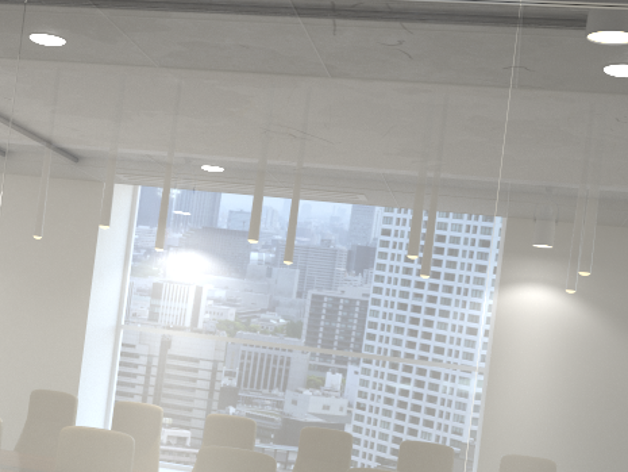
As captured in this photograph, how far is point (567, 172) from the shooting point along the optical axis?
15.1ft

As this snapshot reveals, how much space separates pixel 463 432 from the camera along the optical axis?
4540mm

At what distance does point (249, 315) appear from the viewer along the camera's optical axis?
4.71m

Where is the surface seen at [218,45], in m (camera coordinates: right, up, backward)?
(-0.39, 0.76, -4.87)

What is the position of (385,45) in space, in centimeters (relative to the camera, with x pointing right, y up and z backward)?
(27, 73, -476)

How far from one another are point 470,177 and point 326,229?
57 centimetres

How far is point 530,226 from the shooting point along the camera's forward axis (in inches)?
181

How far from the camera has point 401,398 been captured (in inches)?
181

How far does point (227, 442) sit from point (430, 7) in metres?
1.85

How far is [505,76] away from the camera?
4.68 metres

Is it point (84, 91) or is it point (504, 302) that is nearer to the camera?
point (504, 302)

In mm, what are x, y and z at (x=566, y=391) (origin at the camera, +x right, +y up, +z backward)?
(919, -573, -4505)

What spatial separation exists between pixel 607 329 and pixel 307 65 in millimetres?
1514

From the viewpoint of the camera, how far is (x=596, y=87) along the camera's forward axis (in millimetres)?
4630

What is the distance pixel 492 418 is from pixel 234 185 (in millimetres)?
1338

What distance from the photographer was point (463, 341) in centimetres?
458

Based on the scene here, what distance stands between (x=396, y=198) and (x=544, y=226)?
56 cm

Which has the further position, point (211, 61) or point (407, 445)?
point (211, 61)

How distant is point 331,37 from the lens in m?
4.80

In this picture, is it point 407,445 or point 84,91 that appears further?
point 84,91

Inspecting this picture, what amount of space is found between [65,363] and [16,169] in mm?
838
